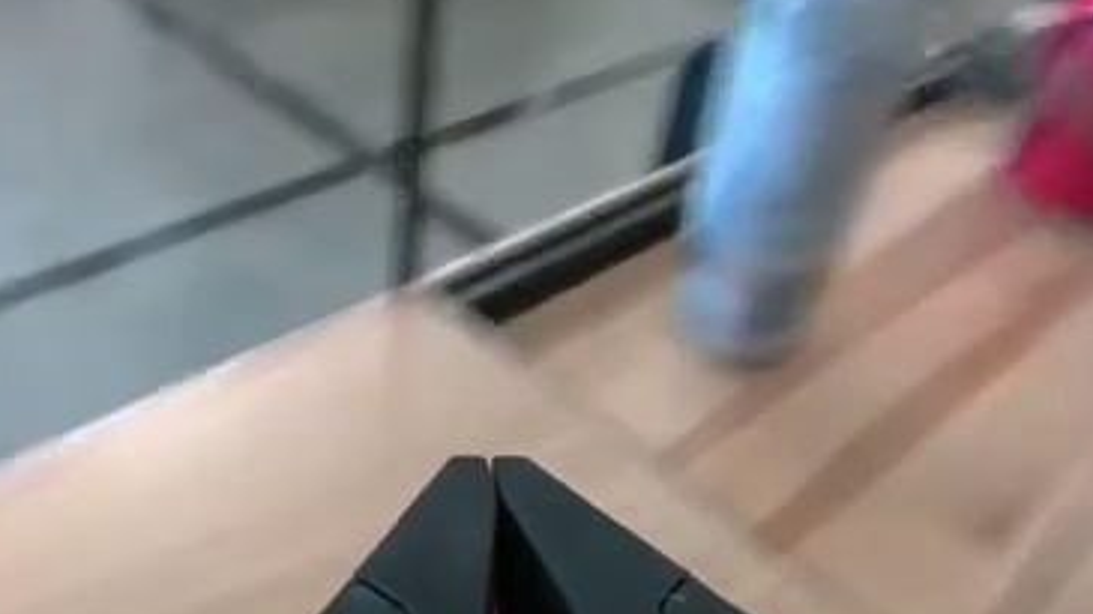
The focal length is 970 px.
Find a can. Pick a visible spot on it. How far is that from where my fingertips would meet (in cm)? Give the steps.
Where the fingertips would meet: pixel (494, 504), depth ≈ 11.0 cm
Can: pixel (821, 61), depth ≈ 30.2 cm
Ahead = object depth - fingertip depth = 30.2 - 11.0 = 19.2 cm
Right of the fingertips ≈ 12.0 cm
Down from the fingertips ≈ -10.4 cm
Straight-line distance = √(ahead² + right² + down²) = √(19.2² + 12.0² + (-10.4)²) = 24.9 cm
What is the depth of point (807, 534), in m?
0.317
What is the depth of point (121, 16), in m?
2.853
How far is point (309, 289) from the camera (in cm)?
185.3
